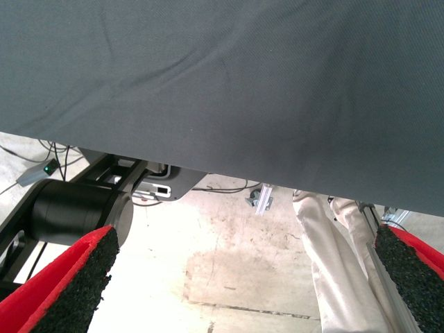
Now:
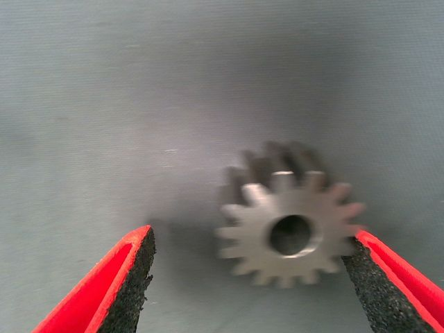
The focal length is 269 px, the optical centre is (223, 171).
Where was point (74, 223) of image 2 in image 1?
out of view
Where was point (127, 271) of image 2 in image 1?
on the gripper
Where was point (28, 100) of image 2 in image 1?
out of view
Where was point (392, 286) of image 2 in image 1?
on the gripper
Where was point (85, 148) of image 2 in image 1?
out of view
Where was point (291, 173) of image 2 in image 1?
out of view
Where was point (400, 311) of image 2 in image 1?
on the gripper
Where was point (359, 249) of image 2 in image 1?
on the gripper
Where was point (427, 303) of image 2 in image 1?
on the gripper
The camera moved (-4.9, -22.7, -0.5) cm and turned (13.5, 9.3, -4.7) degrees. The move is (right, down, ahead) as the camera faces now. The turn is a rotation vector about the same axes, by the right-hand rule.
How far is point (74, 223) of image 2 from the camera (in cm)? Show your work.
In image 1: out of view, so can't triangulate
Depth ≈ 10.3 cm
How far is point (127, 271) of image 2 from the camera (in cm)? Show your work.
In image 1: it moves with the camera, so can't triangulate
Depth ≈ 7.1 cm
